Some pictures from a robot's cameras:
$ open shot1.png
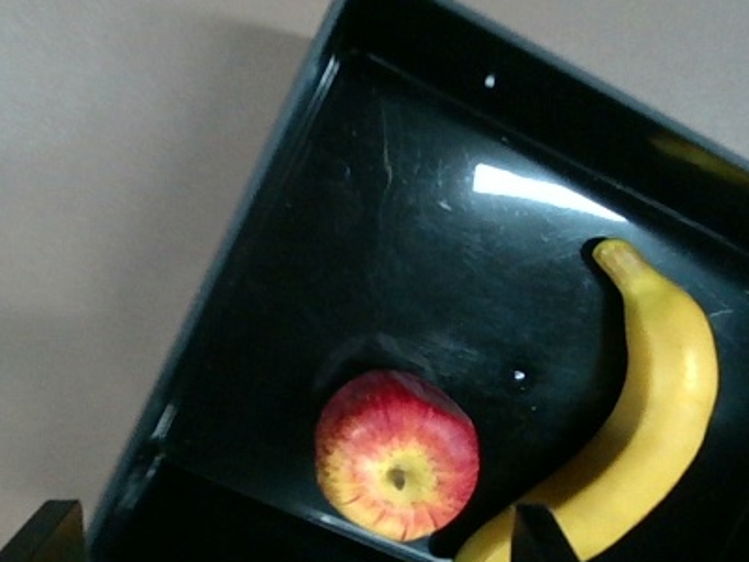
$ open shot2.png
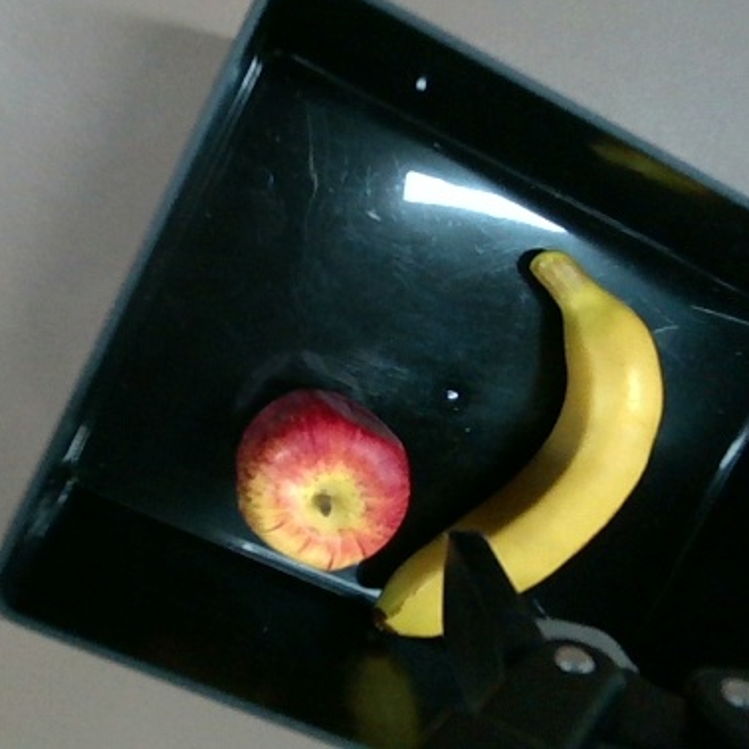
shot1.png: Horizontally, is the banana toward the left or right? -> right
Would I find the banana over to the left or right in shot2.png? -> right
